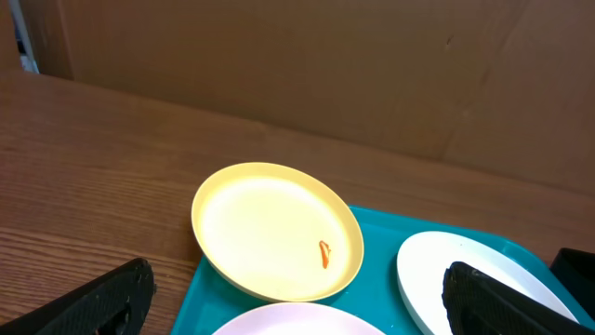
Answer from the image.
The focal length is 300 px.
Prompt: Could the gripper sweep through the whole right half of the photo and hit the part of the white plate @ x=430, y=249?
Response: yes

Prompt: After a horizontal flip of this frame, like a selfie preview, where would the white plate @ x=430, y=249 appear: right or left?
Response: left

